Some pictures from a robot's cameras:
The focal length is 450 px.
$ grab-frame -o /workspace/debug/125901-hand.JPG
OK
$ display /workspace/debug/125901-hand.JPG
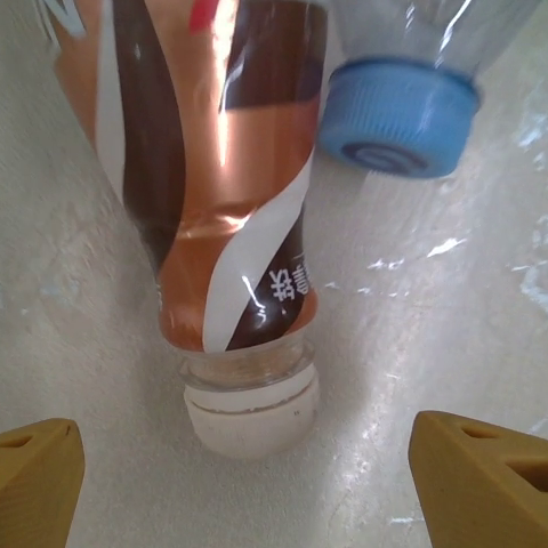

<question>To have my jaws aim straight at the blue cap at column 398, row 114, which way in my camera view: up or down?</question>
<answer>up</answer>
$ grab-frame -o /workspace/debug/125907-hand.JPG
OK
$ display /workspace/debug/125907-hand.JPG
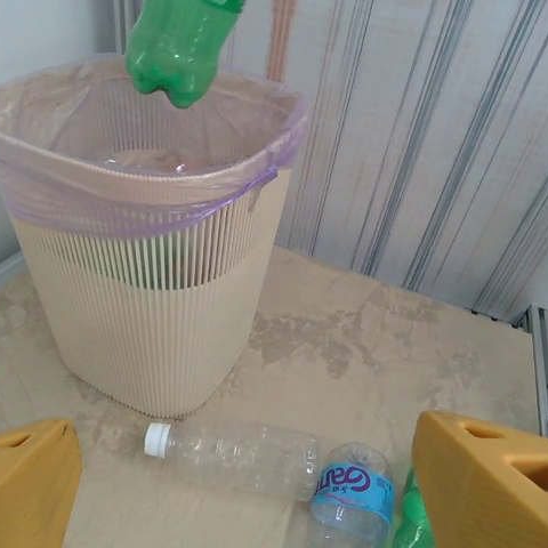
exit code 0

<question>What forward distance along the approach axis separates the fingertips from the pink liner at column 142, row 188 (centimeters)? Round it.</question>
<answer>21</answer>
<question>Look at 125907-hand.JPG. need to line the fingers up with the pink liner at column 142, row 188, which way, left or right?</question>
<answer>left</answer>
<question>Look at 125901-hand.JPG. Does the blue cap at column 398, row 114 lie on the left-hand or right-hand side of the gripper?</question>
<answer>right</answer>
